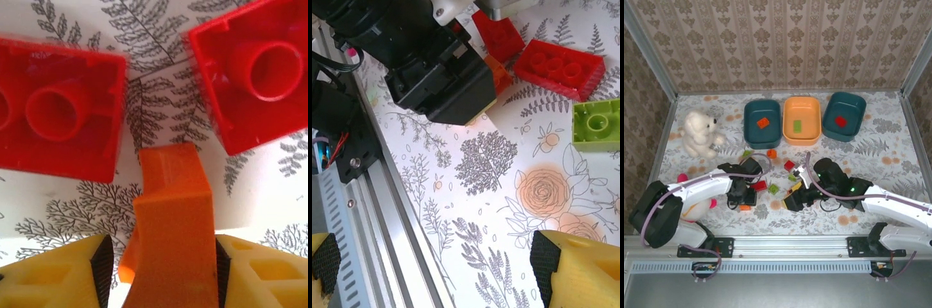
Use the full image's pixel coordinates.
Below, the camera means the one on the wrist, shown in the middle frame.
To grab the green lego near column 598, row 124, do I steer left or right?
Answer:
right
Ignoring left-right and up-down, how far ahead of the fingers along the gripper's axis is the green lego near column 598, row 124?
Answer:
11.2 centimeters
